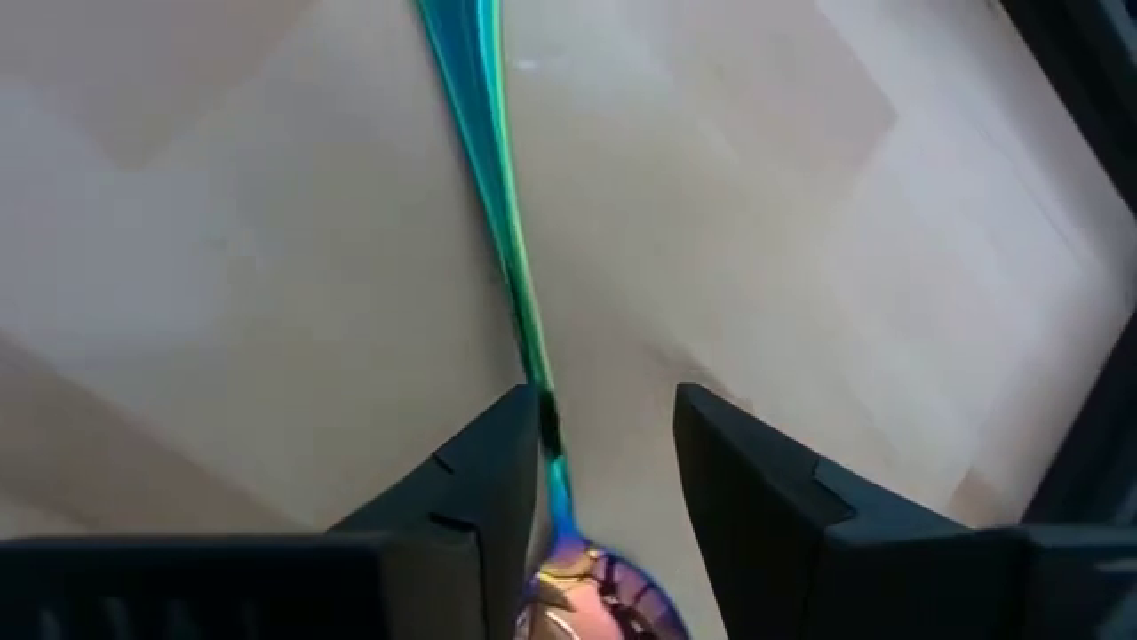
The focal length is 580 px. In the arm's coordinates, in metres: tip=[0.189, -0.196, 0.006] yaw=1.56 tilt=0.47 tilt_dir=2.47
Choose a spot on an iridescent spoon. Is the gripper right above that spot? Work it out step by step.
Iridescent spoon: pixel (517, 310)
Spot straight below the gripper: (586, 402)
Offset right in the image ≈ -0.015 m
Offset up in the image ≈ 0.021 m
Image right, in the arm's axes = (cos(yaw), sin(yaw)) = (cos(1.56), sin(1.56)) = (0.011, 1.000)
Image up, in the arm's axes = (-sin(yaw), cos(yaw)) = (-1.000, 0.011)
Move = offset right * image right + offset up * image up = -0.015 * (0.011, 1.000) + 0.021 * (-1.000, 0.011) = (-0.021, -0.015) m
New position = tip + move = (0.189, -0.196) + (-0.021, -0.015) = (0.168, -0.211) m
Distance to move = sqrt((-0.021)^2 + (-0.015)^2) = 0.026 m
Lined up (within 0.02 m)? 0.026 >= 0.02, so no
